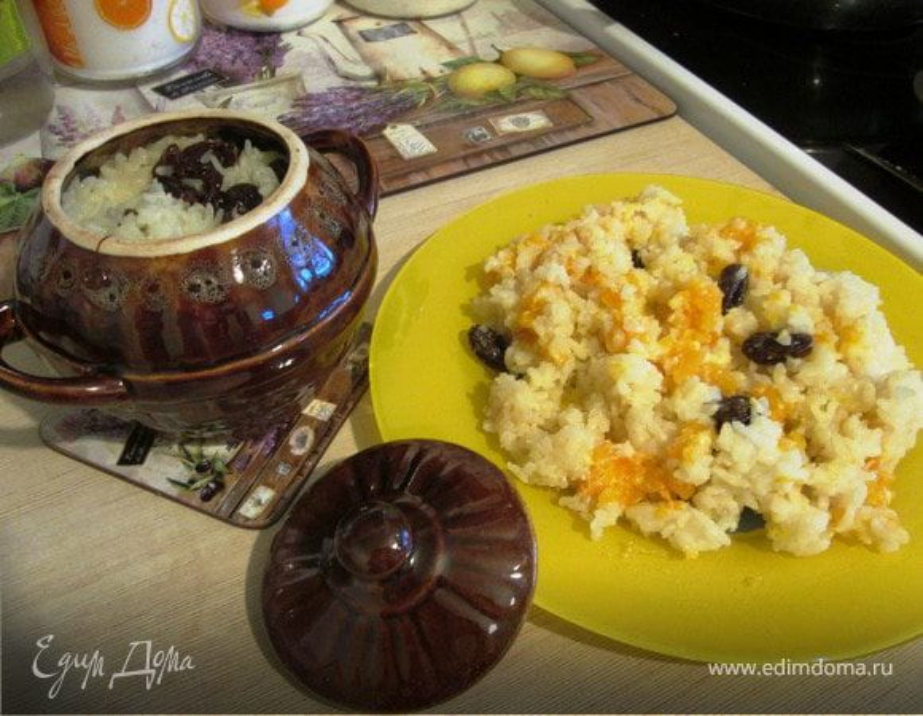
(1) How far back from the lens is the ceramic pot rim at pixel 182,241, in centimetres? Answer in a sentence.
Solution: The camera sees the ceramic pot rim at pixel 182,241 at a depth of 41.9 cm.
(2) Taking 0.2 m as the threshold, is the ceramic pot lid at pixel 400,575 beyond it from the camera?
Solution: Yes
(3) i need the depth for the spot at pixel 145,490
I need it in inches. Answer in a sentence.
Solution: The spot at pixel 145,490 has a depth from the camera of 19.6 in.
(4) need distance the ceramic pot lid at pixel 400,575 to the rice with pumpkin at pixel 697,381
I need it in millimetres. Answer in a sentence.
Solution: Taking depth into account, the ceramic pot lid at pixel 400,575 and the rice with pumpkin at pixel 697,381 are 152 mm apart.
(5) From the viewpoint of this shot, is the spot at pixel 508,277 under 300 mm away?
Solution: No
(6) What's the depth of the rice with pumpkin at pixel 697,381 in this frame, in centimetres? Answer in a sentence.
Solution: Along the camera's viewing axis, the rice with pumpkin at pixel 697,381 is 48.9 cm out.
